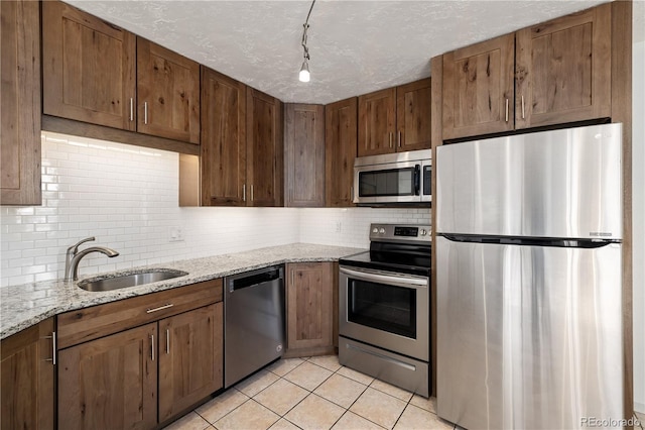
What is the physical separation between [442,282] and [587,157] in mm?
994

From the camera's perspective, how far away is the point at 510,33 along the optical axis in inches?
69.4

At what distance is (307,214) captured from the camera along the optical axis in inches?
143

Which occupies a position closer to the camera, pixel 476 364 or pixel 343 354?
pixel 476 364

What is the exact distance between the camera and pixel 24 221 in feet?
5.46

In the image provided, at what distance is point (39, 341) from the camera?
126cm

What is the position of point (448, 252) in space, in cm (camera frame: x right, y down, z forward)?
(80, 24, 186)

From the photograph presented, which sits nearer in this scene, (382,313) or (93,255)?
(93,255)

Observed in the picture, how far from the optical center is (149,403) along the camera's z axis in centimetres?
168

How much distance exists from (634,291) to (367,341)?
1855 millimetres

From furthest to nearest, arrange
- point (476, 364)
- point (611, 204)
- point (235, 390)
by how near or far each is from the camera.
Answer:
point (235, 390) → point (476, 364) → point (611, 204)

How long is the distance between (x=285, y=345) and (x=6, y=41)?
2599mm

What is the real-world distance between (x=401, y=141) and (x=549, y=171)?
1187 millimetres

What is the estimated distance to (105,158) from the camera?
2008mm

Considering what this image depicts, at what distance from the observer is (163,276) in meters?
2.16

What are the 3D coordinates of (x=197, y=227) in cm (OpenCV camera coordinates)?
(-110, 11, 259)

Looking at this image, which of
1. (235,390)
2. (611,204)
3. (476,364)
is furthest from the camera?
(235,390)

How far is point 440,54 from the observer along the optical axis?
2.02 meters

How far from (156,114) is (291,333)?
2.04 meters

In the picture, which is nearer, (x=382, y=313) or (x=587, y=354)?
(x=587, y=354)

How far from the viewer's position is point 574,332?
4.93 ft

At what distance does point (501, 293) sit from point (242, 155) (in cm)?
214

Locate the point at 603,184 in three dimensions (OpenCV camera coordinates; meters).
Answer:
(1.36, -0.15, 1.43)
